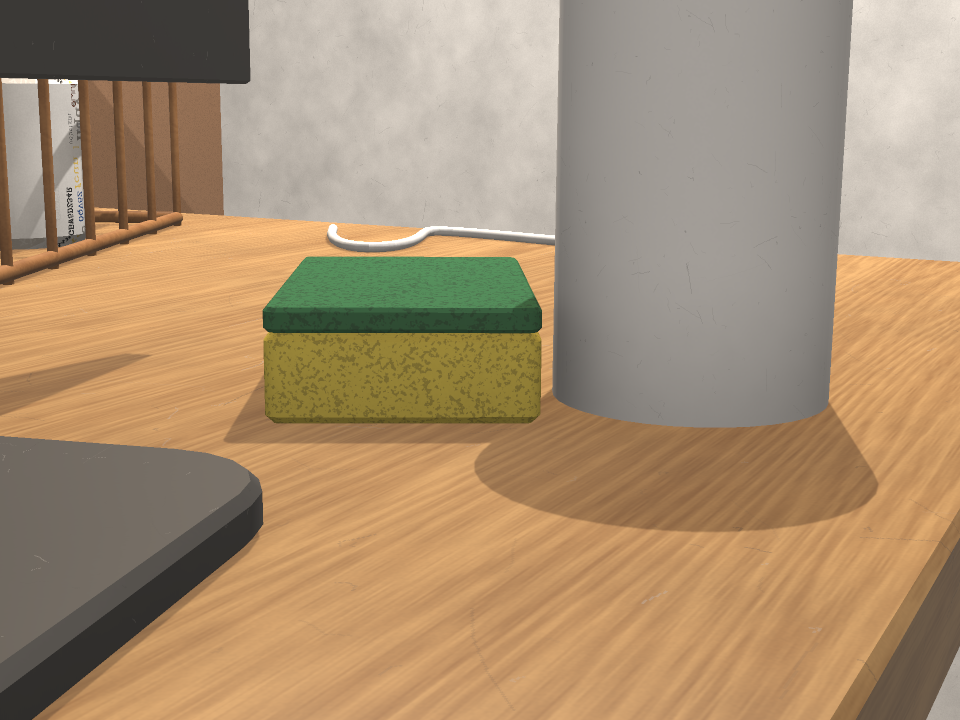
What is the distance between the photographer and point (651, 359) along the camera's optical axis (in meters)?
0.31

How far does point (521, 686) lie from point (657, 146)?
0.16 meters

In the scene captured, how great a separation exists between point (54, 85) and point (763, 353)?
1.484ft

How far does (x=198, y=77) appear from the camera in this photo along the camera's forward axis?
378mm

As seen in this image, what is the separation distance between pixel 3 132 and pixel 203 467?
0.33 m

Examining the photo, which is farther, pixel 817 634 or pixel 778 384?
pixel 778 384

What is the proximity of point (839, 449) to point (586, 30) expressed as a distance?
0.11 metres

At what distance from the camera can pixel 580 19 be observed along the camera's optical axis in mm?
312

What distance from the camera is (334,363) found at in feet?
1.01

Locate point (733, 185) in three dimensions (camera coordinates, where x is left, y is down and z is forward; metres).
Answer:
(-0.058, -0.040, 0.300)

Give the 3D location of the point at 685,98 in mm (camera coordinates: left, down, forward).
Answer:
(-46, -59, 297)

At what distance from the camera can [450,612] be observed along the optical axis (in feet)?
0.65

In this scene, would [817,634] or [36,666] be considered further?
[817,634]

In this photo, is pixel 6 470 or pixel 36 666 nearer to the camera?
pixel 36 666

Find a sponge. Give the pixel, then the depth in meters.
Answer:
[403, 342], 0.307 meters

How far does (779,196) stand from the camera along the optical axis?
303 mm

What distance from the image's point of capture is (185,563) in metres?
0.20

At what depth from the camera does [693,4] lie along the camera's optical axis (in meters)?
0.29
